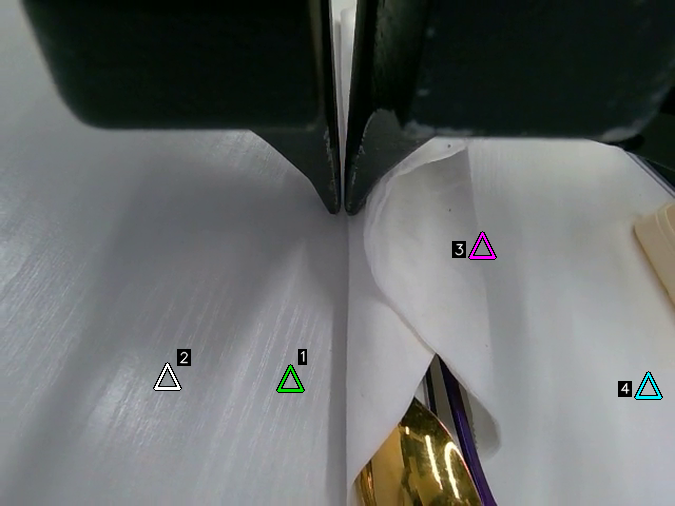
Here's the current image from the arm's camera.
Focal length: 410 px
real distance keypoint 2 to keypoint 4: 10.0 inches.
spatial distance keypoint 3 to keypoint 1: 4.5 inches.
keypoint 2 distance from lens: 4.0 inches.
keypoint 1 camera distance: 4.7 inches.
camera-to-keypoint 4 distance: 9.0 inches.
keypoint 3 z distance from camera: 7.5 inches.
